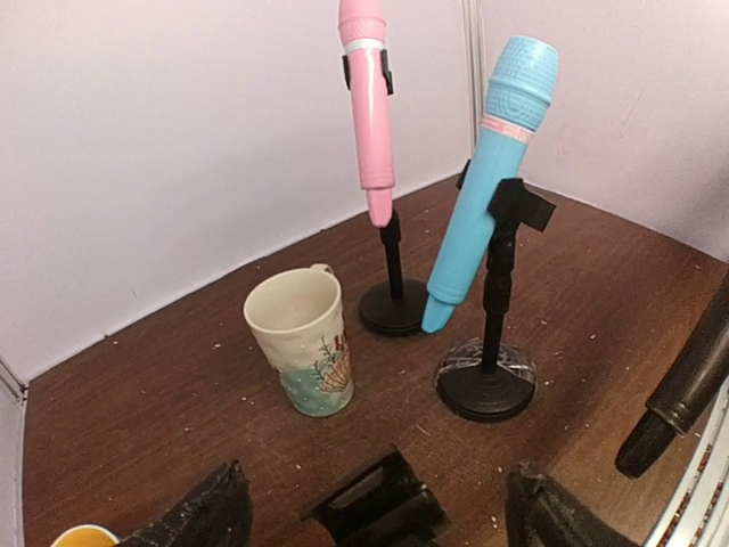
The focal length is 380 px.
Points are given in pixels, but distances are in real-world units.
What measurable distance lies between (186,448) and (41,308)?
0.40 metres

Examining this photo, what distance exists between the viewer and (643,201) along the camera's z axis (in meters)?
0.67

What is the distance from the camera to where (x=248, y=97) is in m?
0.59

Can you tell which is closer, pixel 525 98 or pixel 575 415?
pixel 525 98

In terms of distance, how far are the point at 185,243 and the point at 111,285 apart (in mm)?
156

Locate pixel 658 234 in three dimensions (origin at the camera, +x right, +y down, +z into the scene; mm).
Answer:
(551, -98, 598)

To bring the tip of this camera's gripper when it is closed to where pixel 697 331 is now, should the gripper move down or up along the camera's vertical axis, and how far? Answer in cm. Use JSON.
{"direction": "up", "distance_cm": 2.9}

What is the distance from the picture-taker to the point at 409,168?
2.826 ft

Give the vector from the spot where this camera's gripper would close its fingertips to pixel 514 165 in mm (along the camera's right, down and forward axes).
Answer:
(93, -133, 144)

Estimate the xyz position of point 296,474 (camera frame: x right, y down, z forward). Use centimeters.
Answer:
(-7.6, 18.6, 34.1)

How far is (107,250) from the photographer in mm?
538

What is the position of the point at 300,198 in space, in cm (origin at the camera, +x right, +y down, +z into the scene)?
(-14.5, -16.8, 72.9)

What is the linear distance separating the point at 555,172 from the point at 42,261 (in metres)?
1.07

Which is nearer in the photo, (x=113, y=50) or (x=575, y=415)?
(x=575, y=415)

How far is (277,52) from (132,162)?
0.31m

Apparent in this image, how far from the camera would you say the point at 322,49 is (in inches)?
24.55

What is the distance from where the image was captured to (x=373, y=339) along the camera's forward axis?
1.594 ft

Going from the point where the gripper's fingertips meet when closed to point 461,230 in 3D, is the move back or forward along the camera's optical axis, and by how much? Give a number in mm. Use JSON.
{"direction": "forward", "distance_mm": 169}

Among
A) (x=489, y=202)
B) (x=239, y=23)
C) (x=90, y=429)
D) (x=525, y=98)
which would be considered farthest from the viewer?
(x=239, y=23)

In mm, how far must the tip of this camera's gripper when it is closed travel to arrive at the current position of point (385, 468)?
42

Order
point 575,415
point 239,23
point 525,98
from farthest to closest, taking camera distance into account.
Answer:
point 239,23
point 575,415
point 525,98

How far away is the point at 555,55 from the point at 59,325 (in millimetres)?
777

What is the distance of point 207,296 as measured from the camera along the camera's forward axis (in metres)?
0.62

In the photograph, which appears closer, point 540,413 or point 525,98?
point 525,98

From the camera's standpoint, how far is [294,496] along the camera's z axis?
1.054 feet

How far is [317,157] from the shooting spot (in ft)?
2.35

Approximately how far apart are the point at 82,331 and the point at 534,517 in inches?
29.10
